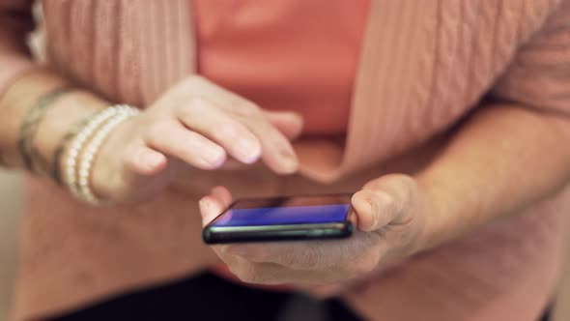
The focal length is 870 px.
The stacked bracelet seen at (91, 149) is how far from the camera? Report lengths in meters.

0.527

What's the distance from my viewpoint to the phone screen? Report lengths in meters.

0.434

